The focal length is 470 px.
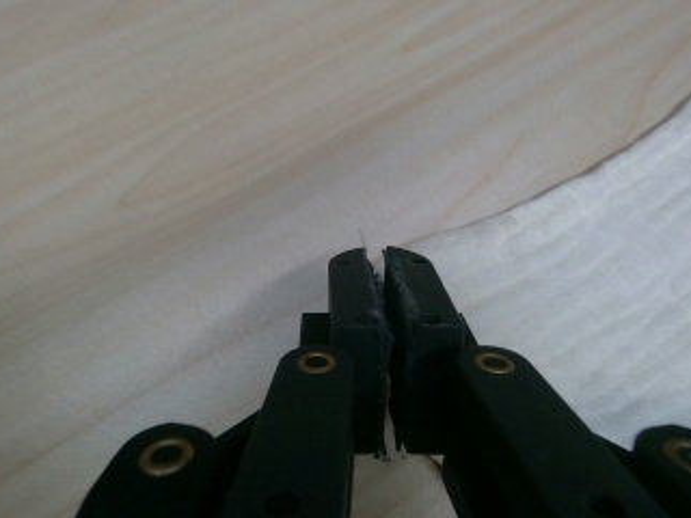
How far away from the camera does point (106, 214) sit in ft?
0.420

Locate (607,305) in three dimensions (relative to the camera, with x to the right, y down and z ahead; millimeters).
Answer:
(68, 12, 122)

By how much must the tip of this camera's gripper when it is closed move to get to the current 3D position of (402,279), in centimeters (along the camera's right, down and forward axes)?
(0.4, -0.4, -2.4)

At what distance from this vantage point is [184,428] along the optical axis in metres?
0.062

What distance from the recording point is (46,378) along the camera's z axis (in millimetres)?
110

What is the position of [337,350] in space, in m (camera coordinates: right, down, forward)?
(-0.001, 0.015, 0.076)

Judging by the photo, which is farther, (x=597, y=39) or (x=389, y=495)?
(x=597, y=39)

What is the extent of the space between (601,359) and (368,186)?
7.5 cm

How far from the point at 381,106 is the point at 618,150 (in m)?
0.072

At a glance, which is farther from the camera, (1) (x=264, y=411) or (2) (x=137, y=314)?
(2) (x=137, y=314)

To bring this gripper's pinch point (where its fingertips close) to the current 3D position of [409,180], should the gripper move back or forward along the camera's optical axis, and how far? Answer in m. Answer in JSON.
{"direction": "forward", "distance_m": 0.021}

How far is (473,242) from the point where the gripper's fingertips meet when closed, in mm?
33

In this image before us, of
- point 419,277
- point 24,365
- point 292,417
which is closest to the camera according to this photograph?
point 292,417

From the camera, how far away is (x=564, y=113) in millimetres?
146

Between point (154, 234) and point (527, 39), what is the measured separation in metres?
0.136

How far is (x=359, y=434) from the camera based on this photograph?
80 mm

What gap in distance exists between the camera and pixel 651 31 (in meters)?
0.162

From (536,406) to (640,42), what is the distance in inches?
6.02

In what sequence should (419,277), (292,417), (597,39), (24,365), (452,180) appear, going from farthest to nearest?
(597,39), (452,180), (24,365), (419,277), (292,417)

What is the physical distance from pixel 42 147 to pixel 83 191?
0.021 meters

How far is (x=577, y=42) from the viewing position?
0.521ft

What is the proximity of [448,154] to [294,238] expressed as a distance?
52 mm

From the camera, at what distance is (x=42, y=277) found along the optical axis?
120mm

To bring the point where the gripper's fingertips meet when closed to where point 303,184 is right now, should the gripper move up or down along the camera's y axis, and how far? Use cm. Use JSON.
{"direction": "up", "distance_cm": 2.9}

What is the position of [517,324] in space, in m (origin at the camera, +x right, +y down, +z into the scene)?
(0.043, 0.017, 0.119)

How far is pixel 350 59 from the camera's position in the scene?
15.3cm
